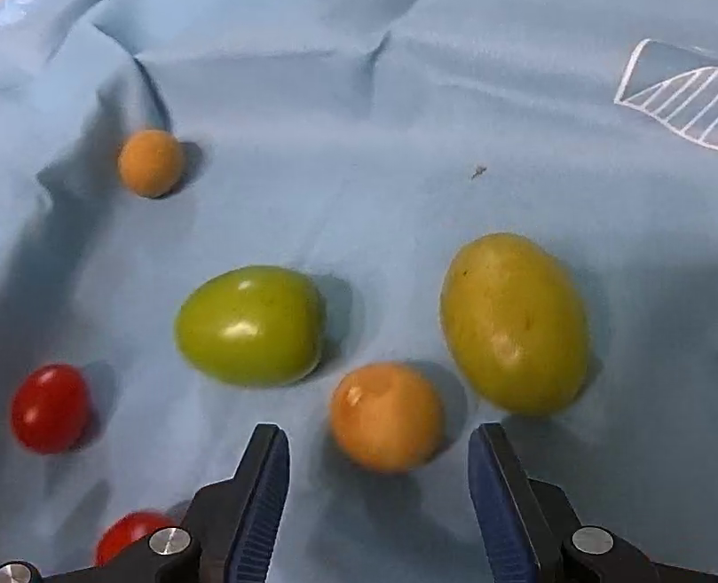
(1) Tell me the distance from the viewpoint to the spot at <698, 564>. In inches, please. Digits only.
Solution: 4.0
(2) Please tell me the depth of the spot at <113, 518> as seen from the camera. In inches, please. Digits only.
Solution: 5.5
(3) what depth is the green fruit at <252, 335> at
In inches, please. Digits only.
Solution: 5.3
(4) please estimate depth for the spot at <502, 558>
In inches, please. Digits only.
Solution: 3.4
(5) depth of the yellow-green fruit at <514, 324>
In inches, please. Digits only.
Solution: 4.6
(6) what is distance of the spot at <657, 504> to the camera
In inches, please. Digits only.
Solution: 4.4
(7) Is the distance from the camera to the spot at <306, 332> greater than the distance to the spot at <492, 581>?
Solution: yes
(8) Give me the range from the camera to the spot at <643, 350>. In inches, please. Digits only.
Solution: 5.2
